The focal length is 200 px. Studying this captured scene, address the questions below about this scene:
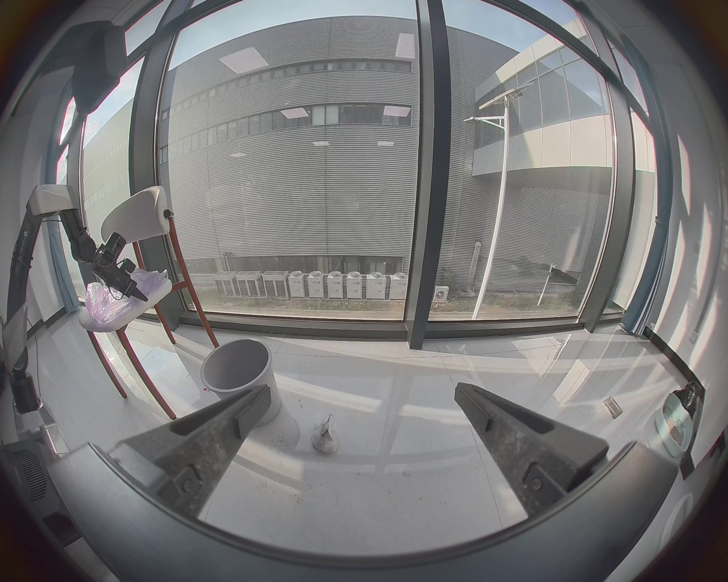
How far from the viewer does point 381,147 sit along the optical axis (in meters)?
0.70

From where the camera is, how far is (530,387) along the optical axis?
0.65 metres

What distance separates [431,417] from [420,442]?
4.10 inches

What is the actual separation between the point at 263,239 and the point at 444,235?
84.6 centimetres

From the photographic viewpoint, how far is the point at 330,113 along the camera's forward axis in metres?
0.63

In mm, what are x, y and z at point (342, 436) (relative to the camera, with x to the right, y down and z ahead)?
(-62, 462, 536)

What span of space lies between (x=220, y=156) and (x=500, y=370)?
1635 millimetres

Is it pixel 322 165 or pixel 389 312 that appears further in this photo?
pixel 389 312

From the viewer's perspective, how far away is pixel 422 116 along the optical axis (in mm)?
607

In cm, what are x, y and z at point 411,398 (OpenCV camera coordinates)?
(18.7, 40.3, 66.9)

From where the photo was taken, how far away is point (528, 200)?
0.74 metres

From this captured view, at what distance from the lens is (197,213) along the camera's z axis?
798 mm

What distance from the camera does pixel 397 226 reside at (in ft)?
2.77

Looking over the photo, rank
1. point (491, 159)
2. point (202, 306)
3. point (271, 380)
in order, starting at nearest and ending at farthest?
point (271, 380) < point (491, 159) < point (202, 306)

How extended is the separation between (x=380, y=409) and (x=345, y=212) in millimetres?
794

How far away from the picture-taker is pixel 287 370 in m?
0.78

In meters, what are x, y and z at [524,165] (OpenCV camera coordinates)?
(0.775, -0.592, 0.668)

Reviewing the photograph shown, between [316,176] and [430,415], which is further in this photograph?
[316,176]

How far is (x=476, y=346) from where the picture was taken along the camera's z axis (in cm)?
91.8

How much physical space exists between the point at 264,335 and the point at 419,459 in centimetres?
90.2

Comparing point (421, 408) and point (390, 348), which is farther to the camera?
point (390, 348)

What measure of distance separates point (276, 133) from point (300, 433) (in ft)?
3.76

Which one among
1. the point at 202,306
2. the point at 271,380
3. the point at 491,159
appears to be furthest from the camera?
the point at 202,306
